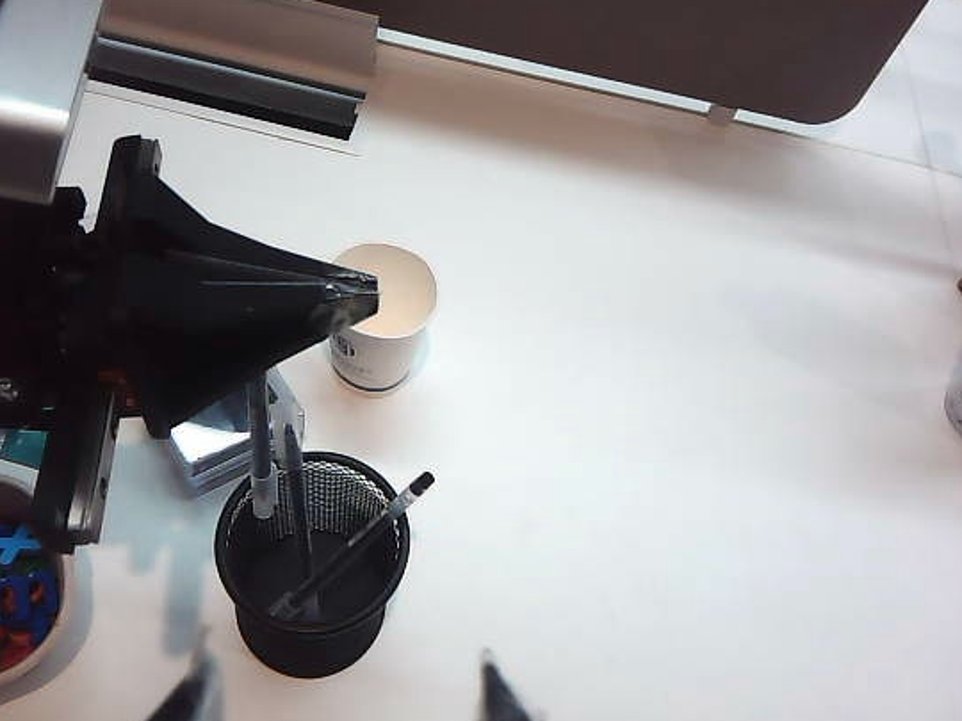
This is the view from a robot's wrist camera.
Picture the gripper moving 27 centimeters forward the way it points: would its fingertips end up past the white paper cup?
No.

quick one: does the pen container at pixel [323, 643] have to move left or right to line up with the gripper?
Right.

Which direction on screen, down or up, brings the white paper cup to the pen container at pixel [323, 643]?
Down.

